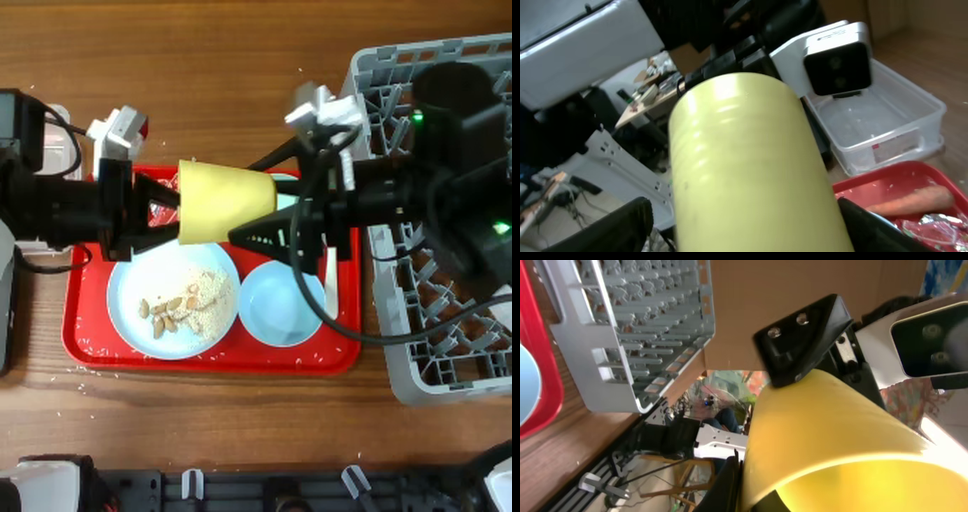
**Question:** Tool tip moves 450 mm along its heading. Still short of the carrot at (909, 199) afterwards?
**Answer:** No

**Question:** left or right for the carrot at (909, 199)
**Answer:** Pretty sure it's right.

